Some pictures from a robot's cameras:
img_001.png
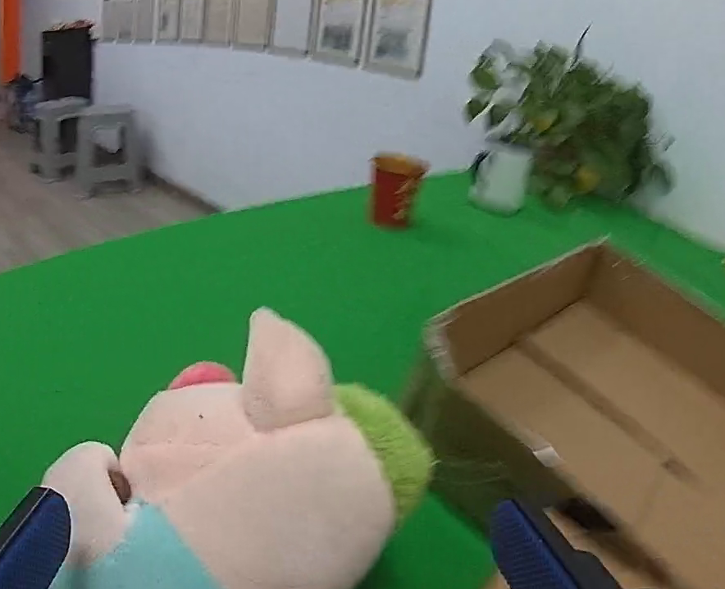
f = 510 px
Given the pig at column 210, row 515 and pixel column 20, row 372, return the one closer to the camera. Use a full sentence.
Of the pig at column 210, row 515 and pixel column 20, row 372, the camera is closer to the pig at column 210, row 515.
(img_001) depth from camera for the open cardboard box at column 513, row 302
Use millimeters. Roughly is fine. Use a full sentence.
The camera is separated from the open cardboard box at column 513, row 302 by 410 millimetres.
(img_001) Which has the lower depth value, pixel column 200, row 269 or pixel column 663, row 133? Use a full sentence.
Comparing pixel column 200, row 269 and pixel column 663, row 133, the smaller distance from the camera belongs to pixel column 200, row 269.
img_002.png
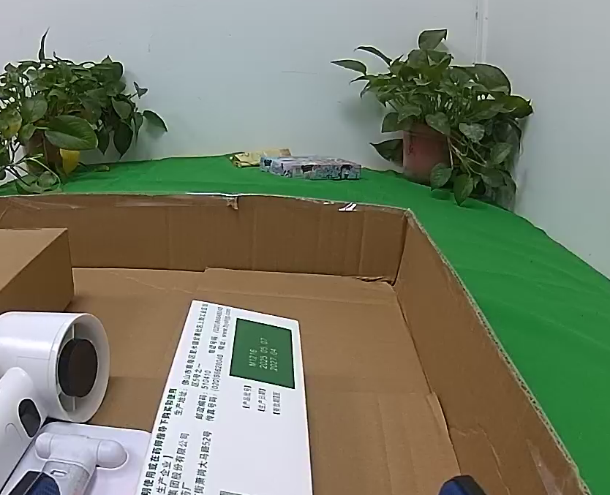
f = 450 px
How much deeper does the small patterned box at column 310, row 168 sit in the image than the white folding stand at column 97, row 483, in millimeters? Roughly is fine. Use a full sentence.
Compared with the white folding stand at column 97, row 483, the small patterned box at column 310, row 168 is farther from the lens by 804 millimetres.
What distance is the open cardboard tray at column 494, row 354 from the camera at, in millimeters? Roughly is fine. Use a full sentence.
Measured from the camera, the open cardboard tray at column 494, row 354 is 189 millimetres away.
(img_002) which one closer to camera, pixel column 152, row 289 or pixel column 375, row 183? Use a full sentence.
Comparing how far pixel column 152, row 289 and pixel column 375, row 183 are from the camera, the nearer is pixel column 152, row 289.
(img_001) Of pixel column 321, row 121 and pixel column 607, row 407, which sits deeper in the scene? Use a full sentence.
Of pixel column 321, row 121 and pixel column 607, row 407, the one with the larger depth is pixel column 321, row 121.
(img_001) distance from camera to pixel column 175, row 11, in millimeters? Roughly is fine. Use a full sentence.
The z-distance from the camera to pixel column 175, row 11 is 2052 millimetres.
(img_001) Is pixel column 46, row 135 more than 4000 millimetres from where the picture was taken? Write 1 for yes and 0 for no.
0
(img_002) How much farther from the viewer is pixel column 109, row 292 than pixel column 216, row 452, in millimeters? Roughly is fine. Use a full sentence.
Pixel column 109, row 292 sits deeper in the scene than pixel column 216, row 452, by 213 millimetres.
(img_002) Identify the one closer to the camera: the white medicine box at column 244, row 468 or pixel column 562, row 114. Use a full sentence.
Of the white medicine box at column 244, row 468 and pixel column 562, row 114, the lower depth value goes to the white medicine box at column 244, row 468.
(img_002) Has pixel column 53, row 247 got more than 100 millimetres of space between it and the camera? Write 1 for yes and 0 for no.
1
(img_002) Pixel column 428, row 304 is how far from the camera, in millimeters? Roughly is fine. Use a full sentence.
The photo places pixel column 428, row 304 at a depth of 296 millimetres.
